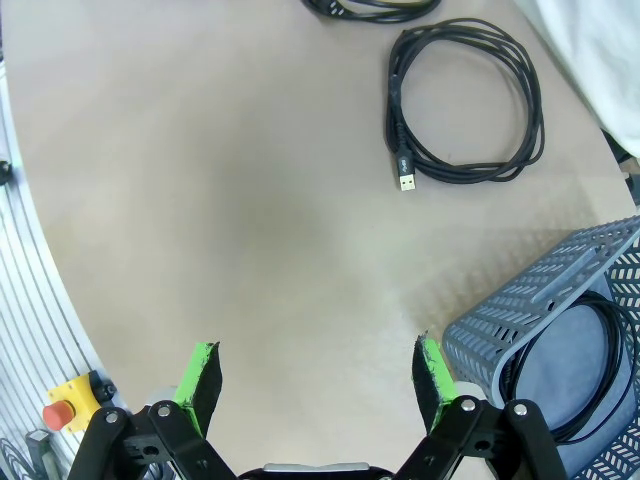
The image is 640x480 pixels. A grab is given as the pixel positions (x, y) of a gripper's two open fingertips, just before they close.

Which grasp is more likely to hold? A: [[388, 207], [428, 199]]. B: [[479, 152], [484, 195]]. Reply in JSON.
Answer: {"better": "B", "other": "misses"}

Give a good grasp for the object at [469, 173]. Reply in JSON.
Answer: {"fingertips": [[372, 104], [411, 102]]}

